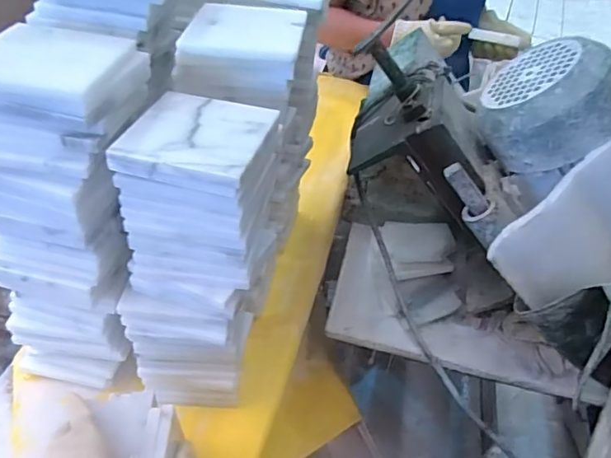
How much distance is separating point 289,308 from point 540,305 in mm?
309

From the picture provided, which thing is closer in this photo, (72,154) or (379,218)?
(72,154)

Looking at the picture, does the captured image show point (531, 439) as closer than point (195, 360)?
No

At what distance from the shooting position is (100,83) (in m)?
0.37

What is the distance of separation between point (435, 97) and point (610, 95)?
0.19 meters

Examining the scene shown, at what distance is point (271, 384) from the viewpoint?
0.61 m

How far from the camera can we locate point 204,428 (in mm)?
568

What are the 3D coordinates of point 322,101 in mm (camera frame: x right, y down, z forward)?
(37, -273, 1128)

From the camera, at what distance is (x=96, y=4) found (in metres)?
0.45

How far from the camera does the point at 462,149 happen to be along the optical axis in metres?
0.61

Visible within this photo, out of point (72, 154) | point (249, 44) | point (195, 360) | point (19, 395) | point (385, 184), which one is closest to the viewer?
point (72, 154)

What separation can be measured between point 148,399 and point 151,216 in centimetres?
18.3

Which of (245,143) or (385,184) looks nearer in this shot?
(245,143)

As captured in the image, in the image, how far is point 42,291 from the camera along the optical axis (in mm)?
475

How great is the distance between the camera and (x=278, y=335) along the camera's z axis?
66.8 cm

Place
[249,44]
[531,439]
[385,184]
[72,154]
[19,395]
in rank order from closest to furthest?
[72,154]
[249,44]
[19,395]
[385,184]
[531,439]

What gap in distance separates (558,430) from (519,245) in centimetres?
109.0

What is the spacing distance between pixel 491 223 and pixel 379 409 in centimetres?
109.1

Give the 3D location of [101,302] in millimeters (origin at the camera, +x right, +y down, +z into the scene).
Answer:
(-196, 71, 502)

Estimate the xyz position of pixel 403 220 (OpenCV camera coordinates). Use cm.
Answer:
(17.1, -1.5, 92.2)

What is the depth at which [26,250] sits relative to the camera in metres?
0.46

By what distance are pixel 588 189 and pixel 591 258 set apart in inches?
3.54

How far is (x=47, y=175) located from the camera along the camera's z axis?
0.40m
